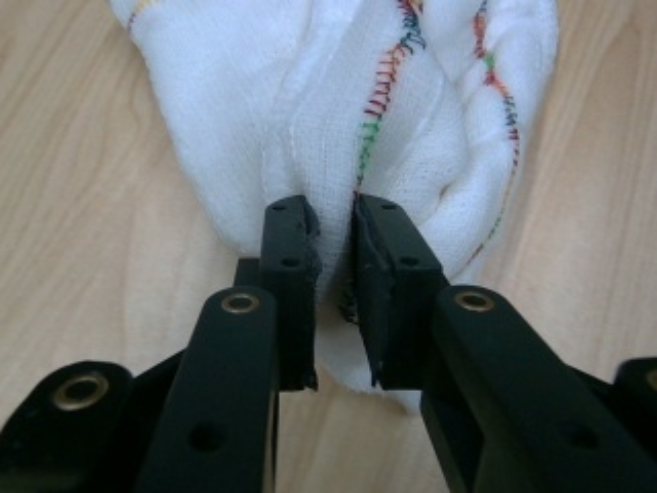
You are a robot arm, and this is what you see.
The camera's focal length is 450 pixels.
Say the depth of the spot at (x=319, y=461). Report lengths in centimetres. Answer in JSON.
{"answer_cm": 12.0}
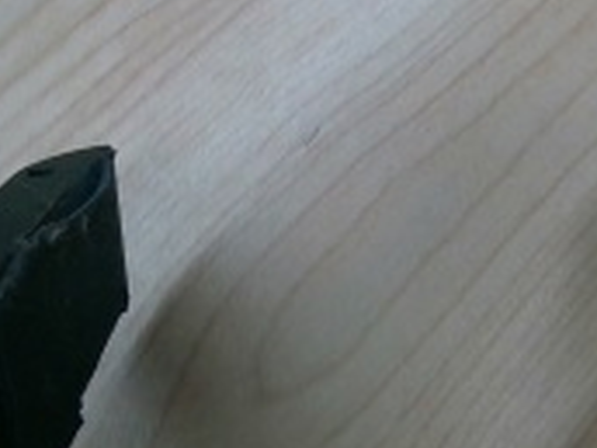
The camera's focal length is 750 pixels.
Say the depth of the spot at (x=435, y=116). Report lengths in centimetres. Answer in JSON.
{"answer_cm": 11.4}
